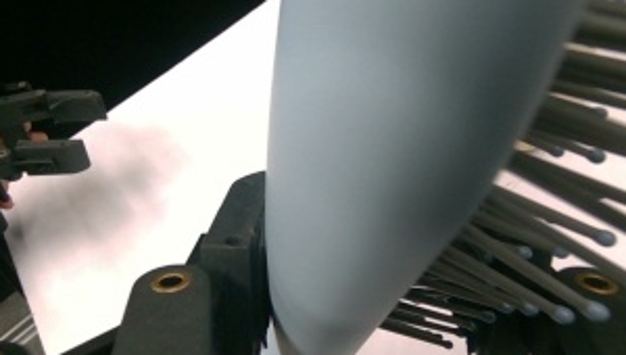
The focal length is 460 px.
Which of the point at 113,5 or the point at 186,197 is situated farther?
the point at 113,5

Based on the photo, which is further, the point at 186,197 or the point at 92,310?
the point at 186,197

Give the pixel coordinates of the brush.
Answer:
[401,134]

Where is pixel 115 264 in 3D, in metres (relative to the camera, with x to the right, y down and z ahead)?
(-0.149, 0.066, 0.343)

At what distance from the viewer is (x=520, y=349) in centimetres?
7.8

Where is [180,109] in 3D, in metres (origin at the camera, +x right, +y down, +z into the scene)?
(-0.133, -0.068, 0.461)

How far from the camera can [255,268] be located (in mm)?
82

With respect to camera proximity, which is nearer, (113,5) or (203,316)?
(203,316)

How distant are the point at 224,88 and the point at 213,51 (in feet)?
0.279

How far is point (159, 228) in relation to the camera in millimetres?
355

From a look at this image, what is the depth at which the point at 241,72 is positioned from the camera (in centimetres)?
47.4

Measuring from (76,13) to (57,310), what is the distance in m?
0.771

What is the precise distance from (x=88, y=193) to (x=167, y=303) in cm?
39.2

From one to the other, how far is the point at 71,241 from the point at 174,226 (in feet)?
0.324

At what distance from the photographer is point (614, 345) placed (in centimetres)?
5.8

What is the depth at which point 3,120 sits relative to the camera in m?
0.342

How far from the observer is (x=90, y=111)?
0.361 m

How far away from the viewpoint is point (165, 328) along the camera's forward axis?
63 mm
